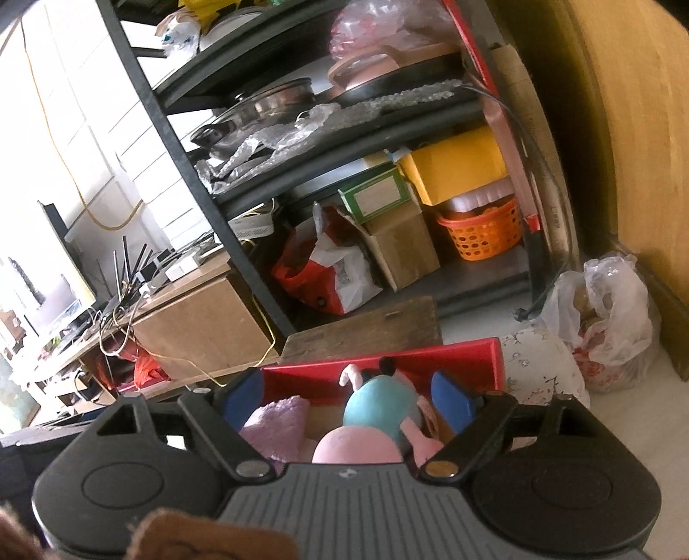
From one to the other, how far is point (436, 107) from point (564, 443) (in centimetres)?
51.4

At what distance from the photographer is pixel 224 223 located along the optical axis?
0.571 metres

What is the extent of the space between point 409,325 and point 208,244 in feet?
1.873

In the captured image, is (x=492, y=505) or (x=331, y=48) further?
(x=331, y=48)

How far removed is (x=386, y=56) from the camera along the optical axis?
37.0cm

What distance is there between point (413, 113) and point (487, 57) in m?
0.165

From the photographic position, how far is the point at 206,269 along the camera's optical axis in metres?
0.687

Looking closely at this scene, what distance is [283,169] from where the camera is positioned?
52.1cm

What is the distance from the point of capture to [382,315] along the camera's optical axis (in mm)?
513

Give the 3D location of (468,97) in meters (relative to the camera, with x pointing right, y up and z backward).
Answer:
(0.193, 0.321, -0.410)

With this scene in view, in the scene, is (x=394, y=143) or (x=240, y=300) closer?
(x=394, y=143)

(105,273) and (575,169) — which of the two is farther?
(105,273)

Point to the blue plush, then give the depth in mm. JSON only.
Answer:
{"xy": [378, 405], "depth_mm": 260}

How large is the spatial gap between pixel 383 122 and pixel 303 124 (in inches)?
5.06

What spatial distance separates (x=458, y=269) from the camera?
27.68 inches

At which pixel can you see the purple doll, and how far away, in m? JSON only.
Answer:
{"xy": [275, 422], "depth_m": 0.289}

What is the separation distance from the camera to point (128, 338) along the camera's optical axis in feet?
2.536

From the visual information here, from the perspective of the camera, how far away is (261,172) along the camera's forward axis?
1.687 feet

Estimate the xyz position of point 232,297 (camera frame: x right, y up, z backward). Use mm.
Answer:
(-250, 4, -673)

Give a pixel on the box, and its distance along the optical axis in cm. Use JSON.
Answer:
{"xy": [421, 362], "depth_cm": 30.0}
